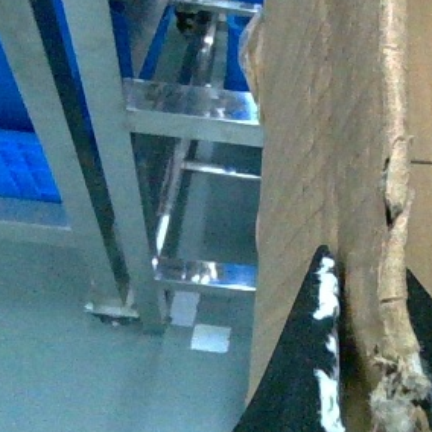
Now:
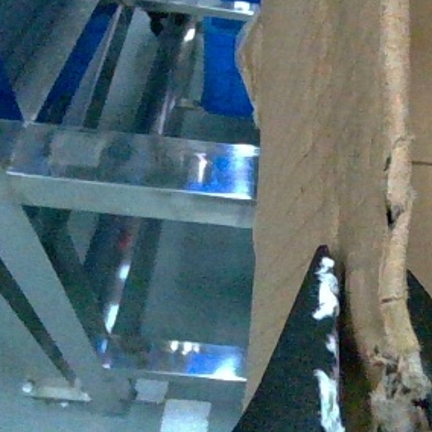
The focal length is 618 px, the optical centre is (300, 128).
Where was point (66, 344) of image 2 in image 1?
[130, 253]
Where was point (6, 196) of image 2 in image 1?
[122, 125]
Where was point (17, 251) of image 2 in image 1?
[117, 169]
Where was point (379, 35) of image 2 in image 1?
moved
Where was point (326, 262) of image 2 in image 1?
on the gripper
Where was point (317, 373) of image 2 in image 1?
on the gripper
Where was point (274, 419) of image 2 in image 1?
on the gripper
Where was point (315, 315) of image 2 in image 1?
on the gripper
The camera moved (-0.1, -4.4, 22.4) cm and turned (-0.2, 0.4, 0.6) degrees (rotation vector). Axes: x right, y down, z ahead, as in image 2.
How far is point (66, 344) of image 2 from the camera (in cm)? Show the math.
Match in image 1: (130, 253)
Lens distortion: small
Corrected for the turn = (130, 253) rotated by (0.2, -0.4, -0.6) degrees = (127, 253)
Disparity in y = 253 - 344 = -91 px
Pixels from centre = 253 - 128 = 125 px
Depth = (focal length * move down - pixels from centre * move ahead) / disparity = (618 * (-4.4) - 125 * 22.4) / (-91) = (-2719.2 - 2800) / (-91) = -5519.2 / (-91) = 60.7 cm
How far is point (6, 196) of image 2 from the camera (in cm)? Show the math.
Match in image 1: (122, 125)
Lens distortion: small
Corrected for the turn = (122, 125) rotated by (0.2, -0.4, -0.6) degrees = (117, 125)
Disparity in x = 117 - 6 = 111 px
Pixels from centre = 117 - 300 = -183 px
Depth = (focal length * move right - pixels from centre * move ahead) / disparity = (618 * (-0.1) - (-183) * 22.4) / 111 = (-61.8 - (-4099.2)) / 111 = 4037.4 / 111 = 36.4 cm
